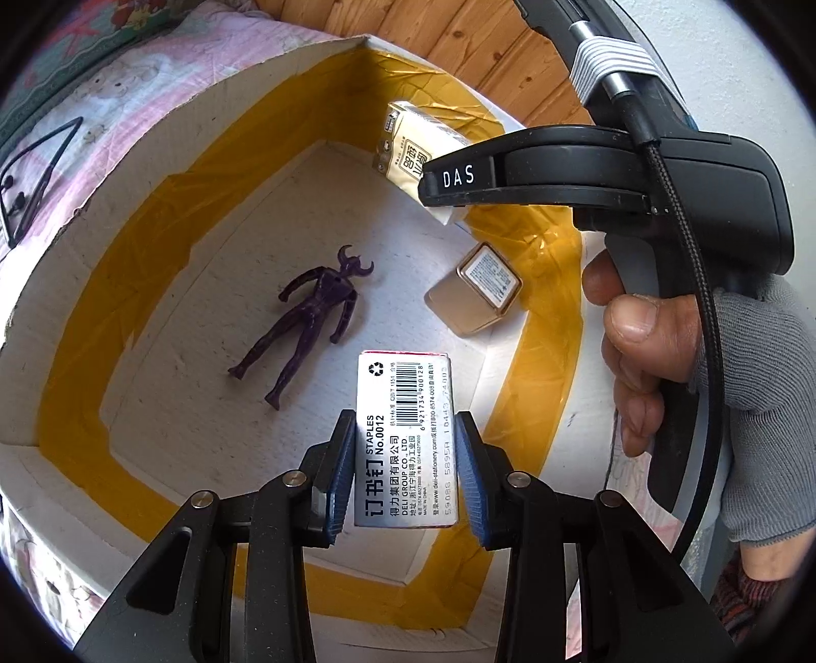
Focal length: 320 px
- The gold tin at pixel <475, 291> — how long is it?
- roughly 6.6 cm
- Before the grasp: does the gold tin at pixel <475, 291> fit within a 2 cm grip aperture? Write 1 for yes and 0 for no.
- 0
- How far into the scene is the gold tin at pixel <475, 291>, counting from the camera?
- roughly 20.2 cm
